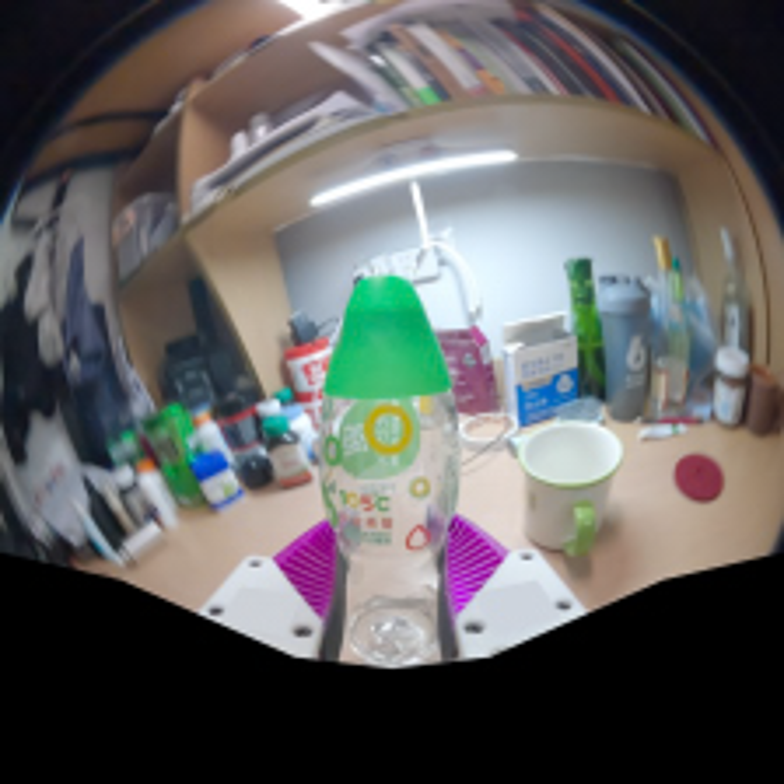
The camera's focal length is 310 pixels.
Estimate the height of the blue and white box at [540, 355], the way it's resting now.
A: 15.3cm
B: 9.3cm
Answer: A
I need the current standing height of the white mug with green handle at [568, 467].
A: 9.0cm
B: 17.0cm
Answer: A
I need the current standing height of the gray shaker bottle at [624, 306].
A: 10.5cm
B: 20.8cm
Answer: B
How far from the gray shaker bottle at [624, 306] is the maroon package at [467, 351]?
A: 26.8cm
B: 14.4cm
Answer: A
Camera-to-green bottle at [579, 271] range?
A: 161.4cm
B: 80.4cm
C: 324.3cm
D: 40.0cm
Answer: D
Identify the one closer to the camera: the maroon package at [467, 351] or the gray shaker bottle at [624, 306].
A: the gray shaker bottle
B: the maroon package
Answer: A
